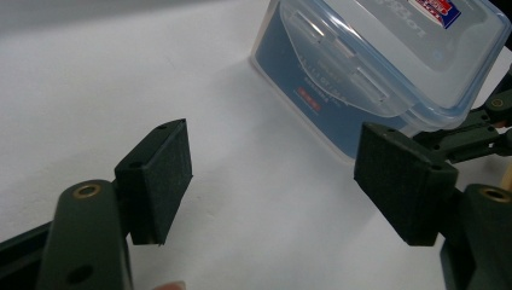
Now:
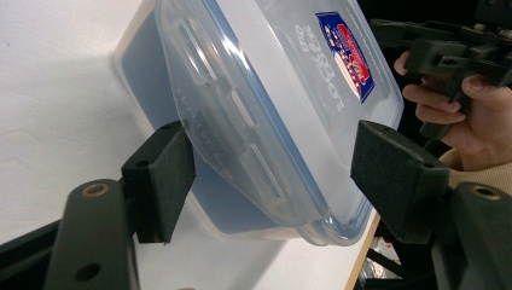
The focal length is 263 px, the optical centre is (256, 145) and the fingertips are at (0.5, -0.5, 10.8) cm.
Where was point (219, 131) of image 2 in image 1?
[333, 70]
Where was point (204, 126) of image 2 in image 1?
[322, 73]
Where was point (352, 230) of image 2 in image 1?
[456, 110]
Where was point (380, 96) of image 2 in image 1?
[473, 20]
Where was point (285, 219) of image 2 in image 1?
[391, 111]
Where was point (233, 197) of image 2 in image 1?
[352, 116]
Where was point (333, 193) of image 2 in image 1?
[431, 89]
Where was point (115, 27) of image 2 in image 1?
[247, 42]
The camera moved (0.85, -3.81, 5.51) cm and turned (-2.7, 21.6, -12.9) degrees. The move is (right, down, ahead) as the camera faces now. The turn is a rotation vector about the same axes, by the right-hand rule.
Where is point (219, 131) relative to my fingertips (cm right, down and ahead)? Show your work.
Match in image 1: (333, 70)
Lens distortion: small
With the camera's turn undone = (333, 70) rotated by (2.7, -21.6, 12.9) degrees = (248, 68)
Shift in y = 68 - 131 = -63 px
Pixels from centre = 68 - 145 = -77 px
Depth = (focal length × move down - pixels from centre × move ahead) / shift = (263 × (-3.81) - (-77) × 5.51) / (-63) = (-1002.03 - (-424.27)) / (-63) = -577.76 / (-63) = 9.2 cm
Right of the camera = (x - centre x) × depth / focal length = (219 - 256) × 9.2 / 263 = -1.3 cm
Down from the camera = (y - centre y) × depth / focal length = (131 - 145) × 9.2 / 263 = -0.5 cm
From the fingertips = (right, down, depth) - fingertips = (-1.3, -0.5, 9.2) - (0.5, -0.5, 10.8) = (-1.8, 0.0, -1.6) cm
Is that point where the fingertips would close? yes
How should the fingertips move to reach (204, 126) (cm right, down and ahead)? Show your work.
Match in image 1: (322, 73)
Lens distortion: small
With the camera's turn undone = (322, 73) rotated by (2.7, -21.6, 12.9) degrees = (238, 67)
Shift in y = 67 - 126 = -59 px
Pixels from centre = 67 - 145 = -78 px
Depth = (focal length × move down - pixels from centre × move ahead) / shift = (263 × (-3.81) - (-78) × 5.51) / (-59) = (-1002.03 - (-429.78)) / (-59) = -572.25 / (-59) = 9.7 cm
Right of the camera = (x - centre x) × depth / focal length = (204 - 256) × 9.7 / 263 = -1.9 cm
Down from the camera = (y - centre y) × depth / focal length = (126 - 145) × 9.7 / 263 = -0.7 cm
From the fingertips = (right, down, depth) - fingertips = (-1.9, -0.7, 9.7) - (0.5, -0.5, 10.8) = (-2.4, -0.2, -1.1) cm
Is that point where the fingertips would close? maybe
